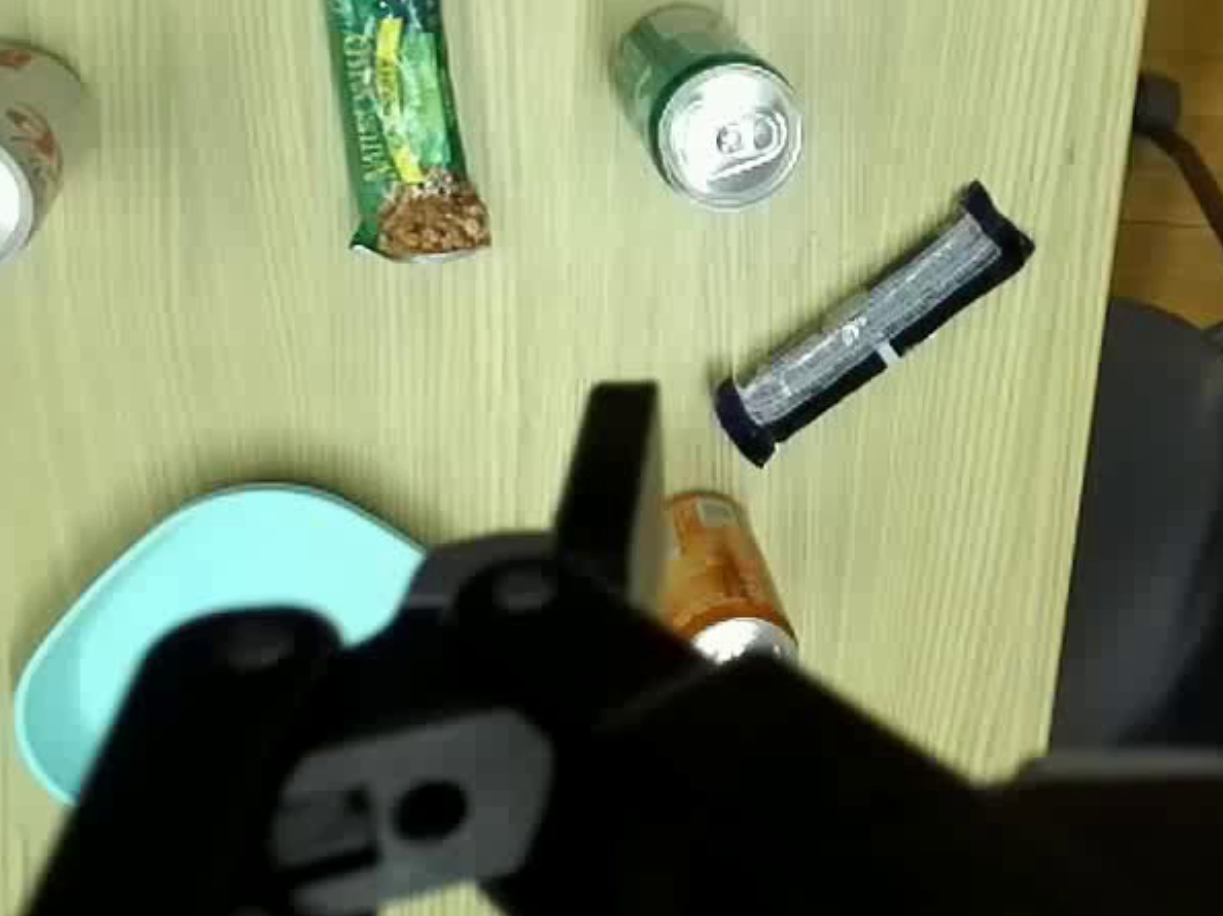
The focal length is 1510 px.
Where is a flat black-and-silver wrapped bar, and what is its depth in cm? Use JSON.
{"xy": [878, 328], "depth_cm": 68.0}
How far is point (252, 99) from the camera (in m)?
0.593
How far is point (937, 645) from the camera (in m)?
0.771
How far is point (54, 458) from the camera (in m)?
0.630
